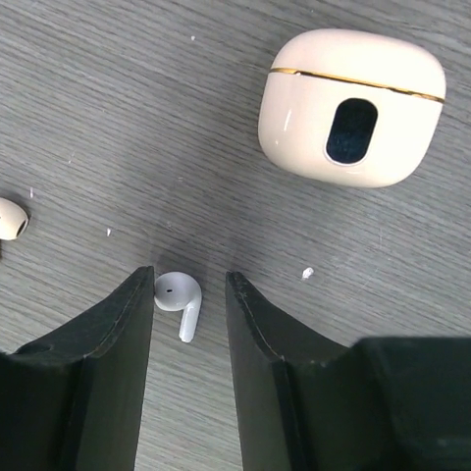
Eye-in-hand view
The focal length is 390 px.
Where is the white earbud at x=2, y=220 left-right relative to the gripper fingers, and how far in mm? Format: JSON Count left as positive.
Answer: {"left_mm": 70}
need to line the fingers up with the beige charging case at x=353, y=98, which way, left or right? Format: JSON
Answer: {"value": "right"}
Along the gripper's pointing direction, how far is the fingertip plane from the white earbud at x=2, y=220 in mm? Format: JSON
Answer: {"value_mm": 15}
